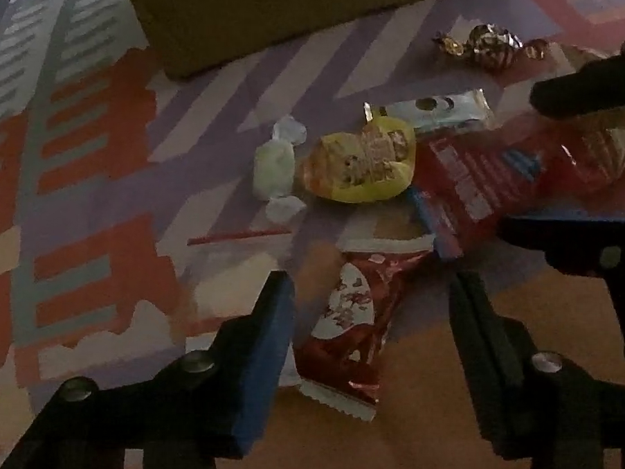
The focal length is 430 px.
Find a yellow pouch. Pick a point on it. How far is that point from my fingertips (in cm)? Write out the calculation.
Where the fingertips would meet: at (370, 285), depth ≈ 13.1 cm
Yellow pouch: at (363, 167), depth ≈ 16.1 cm
Forward = object depth − fingertip depth = 16.1 − 13.1 = 3.0 cm
Right of the fingertips ≈ -0.3 cm
Down from the fingertips ≈ -3.7 cm
Total distance = √(forward² + right² + down²) = √(3.0² + (-0.3)² + (-3.7)²) = 4.8 cm
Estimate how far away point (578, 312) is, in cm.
14.2
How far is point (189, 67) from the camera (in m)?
0.205
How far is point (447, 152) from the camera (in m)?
0.168
